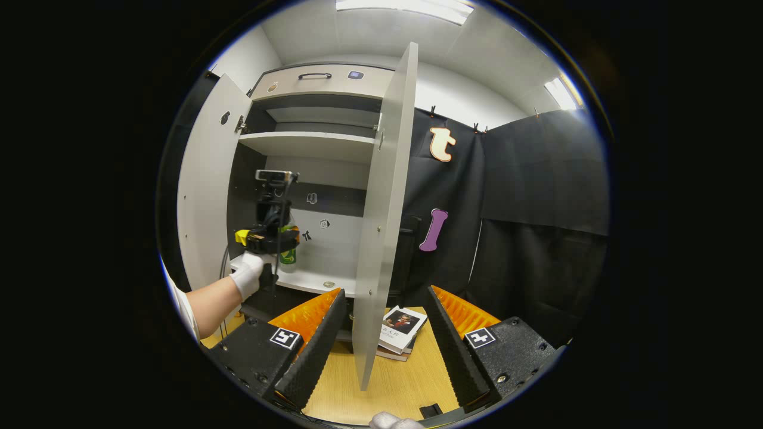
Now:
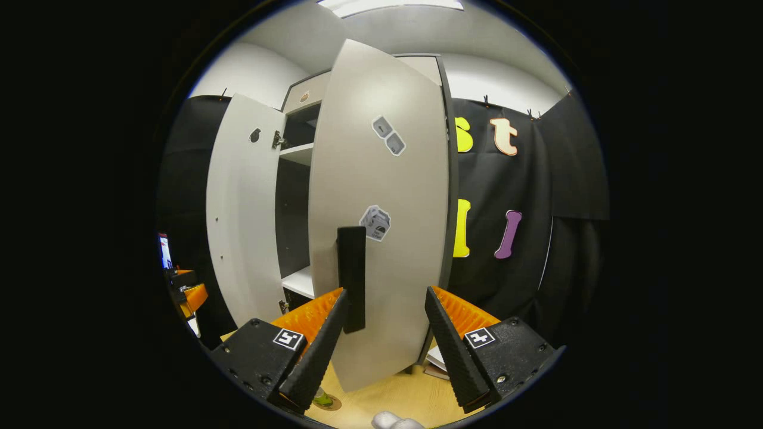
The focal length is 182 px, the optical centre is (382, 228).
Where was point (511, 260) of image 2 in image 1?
[436, 253]
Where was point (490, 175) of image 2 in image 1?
[419, 177]
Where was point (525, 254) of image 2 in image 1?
[451, 248]
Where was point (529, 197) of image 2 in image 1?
[458, 199]
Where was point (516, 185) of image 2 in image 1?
[445, 187]
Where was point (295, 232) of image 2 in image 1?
[241, 216]
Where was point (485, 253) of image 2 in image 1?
[409, 245]
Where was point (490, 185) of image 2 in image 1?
[419, 185]
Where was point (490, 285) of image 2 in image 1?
[415, 275]
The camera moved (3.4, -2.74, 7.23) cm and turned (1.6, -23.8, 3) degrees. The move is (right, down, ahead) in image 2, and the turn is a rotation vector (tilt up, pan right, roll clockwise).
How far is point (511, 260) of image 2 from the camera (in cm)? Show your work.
In image 1: (436, 253)
Lens distortion: too large to triangulate
Estimated depth ≈ 75.6 cm
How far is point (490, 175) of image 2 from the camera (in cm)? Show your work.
In image 1: (419, 177)
Lens distortion: too large to triangulate
Estimated depth ≈ 72.8 cm
